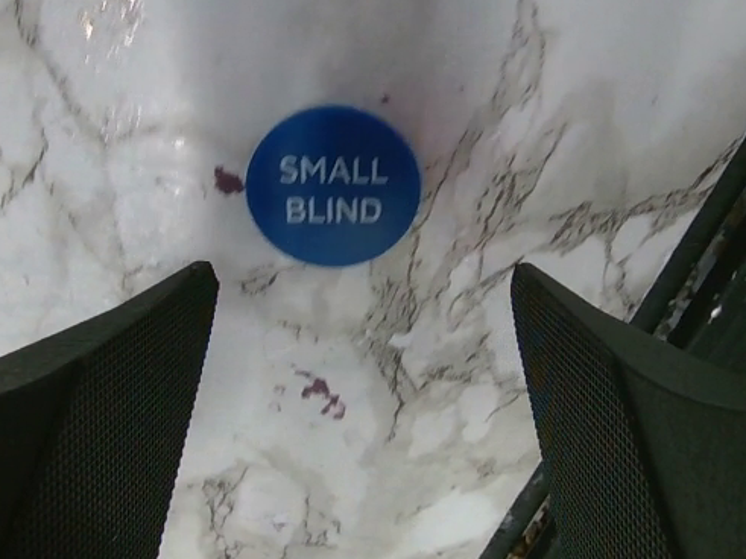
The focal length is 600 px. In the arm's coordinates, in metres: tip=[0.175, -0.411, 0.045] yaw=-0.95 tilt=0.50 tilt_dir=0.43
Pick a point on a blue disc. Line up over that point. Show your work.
Blue disc: at (331, 178)
Going straight down, the gripper lands at: (357, 231)
Offset right in the image: about -0.006 m
Offset up in the image: about 0.017 m
Image right, in the arm's axes = (cos(yaw), sin(yaw)) = (cos(-0.95), sin(-0.95)) = (0.582, -0.813)
Image up, in the arm's axes = (-sin(yaw), cos(yaw)) = (0.813, 0.582)
Move = offset right * image right + offset up * image up = -0.006 * (0.582, -0.813) + 0.017 * (0.813, 0.582) = (0.010, 0.015) m
Goal = tip + move = (0.175, -0.411) + (0.010, 0.015) = (0.185, -0.396) m
Distance to move = sqrt(0.010^2 + 0.015^2) = 0.018 m
Lined up before the move (within 0.02 m)? 0.018 < 0.02, so yes
